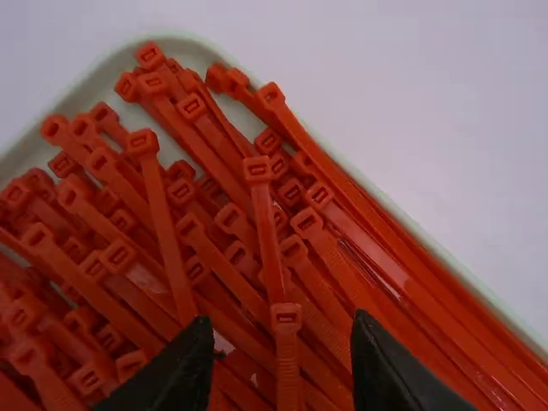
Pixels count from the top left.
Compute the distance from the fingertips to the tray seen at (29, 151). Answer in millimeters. ~111 mm
